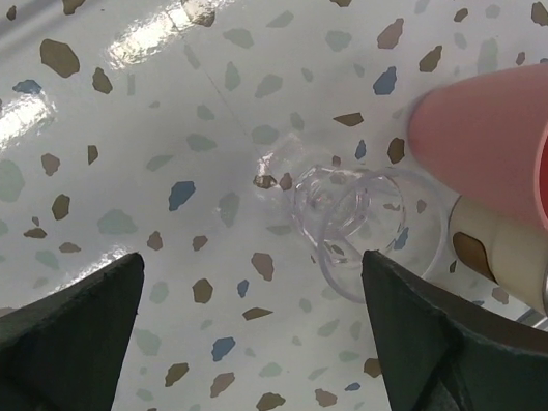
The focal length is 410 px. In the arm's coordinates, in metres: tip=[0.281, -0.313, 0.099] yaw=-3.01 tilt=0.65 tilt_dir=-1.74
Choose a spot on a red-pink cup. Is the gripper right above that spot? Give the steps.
Red-pink cup: at (510, 137)
Going straight down, the gripper lands at: (225, 201)
Gap right in the image: about 0.104 m
Gap up in the image: about 0.044 m
Image right, in the arm's axes = (cos(yaw), sin(yaw)) = (cos(-3.01), sin(-3.01)) = (-0.991, -0.131)
Image up, in the arm's axes = (-sin(yaw), cos(yaw)) = (0.131, -0.991)
Move = gap right * image right + gap up * image up = 0.104 * (-0.991, -0.131) + 0.044 * (0.131, -0.991) = (-0.097, -0.057) m
Target = tip + move = (0.281, -0.313) + (-0.097, -0.057) = (0.184, -0.370) m
Distance to move = sqrt((-0.097)^2 + (-0.057)^2) = 0.113 m
Lined up (within 0.02 m)? 0.113 >= 0.02, so no
